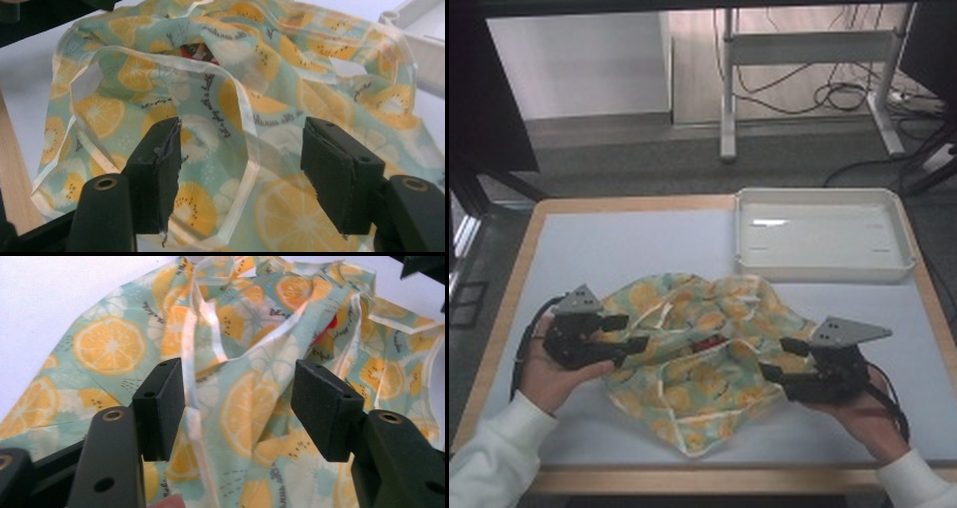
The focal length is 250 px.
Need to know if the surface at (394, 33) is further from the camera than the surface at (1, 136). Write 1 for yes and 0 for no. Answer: 0
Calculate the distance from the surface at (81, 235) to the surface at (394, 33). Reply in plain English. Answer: 9.7 inches or so.
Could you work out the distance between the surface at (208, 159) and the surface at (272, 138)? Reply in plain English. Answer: About 1.9 inches.
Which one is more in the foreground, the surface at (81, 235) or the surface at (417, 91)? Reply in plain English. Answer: the surface at (81, 235)
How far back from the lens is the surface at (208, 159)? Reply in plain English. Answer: The depth is 6.6 inches.
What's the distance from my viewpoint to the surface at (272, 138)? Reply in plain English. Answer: Estimated at 5.6 inches.
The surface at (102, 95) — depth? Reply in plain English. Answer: Maybe 8.2 inches.
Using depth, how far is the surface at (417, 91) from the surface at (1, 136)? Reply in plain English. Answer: I'd say 16.8 inches.
